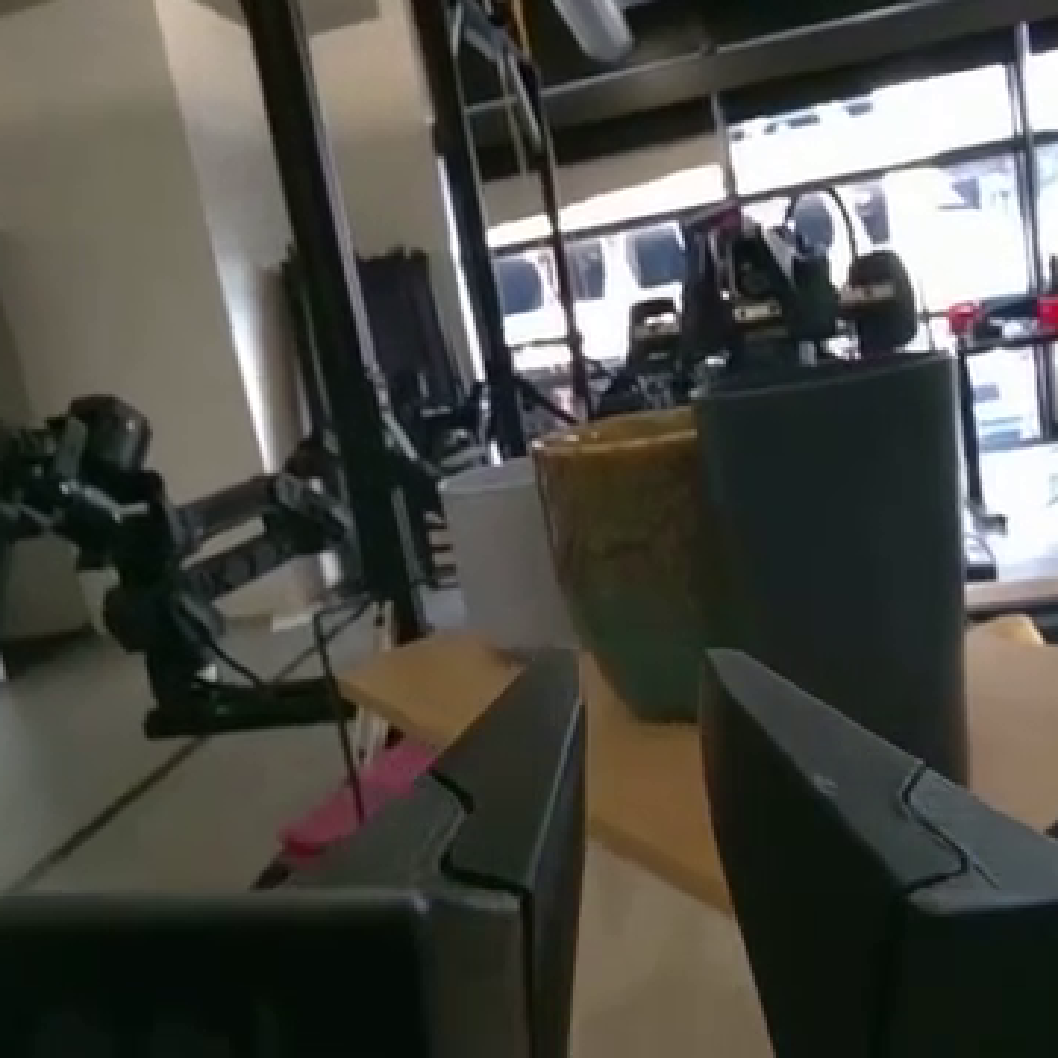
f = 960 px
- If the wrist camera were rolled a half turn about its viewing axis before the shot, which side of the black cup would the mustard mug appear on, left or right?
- right
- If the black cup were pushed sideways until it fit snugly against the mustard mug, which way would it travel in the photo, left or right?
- left
